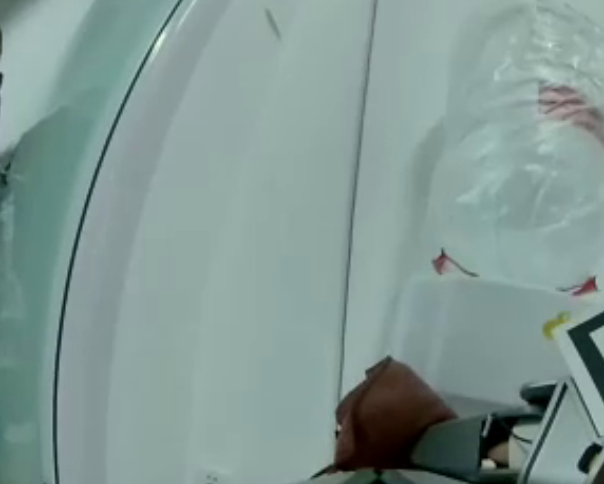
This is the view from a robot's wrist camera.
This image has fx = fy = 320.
Comparing the spot at pixel (594, 108) and the spot at pixel (353, 254), the smaller distance from the camera belongs to the spot at pixel (594, 108).
Compared with the spot at pixel (556, 180), the spot at pixel (131, 256) is farther from the lens by 0.22 m.
The real-world distance between the spot at pixel (199, 244) and the spot at pixel (594, 108) is approximately 0.67 m.
From where the picture was taken, the spot at pixel (104, 248) is about 0.46 m away.
Comparing how far the spot at pixel (311, 459) and the spot at pixel (199, 244) are from the camera, the farther is the spot at pixel (199, 244).
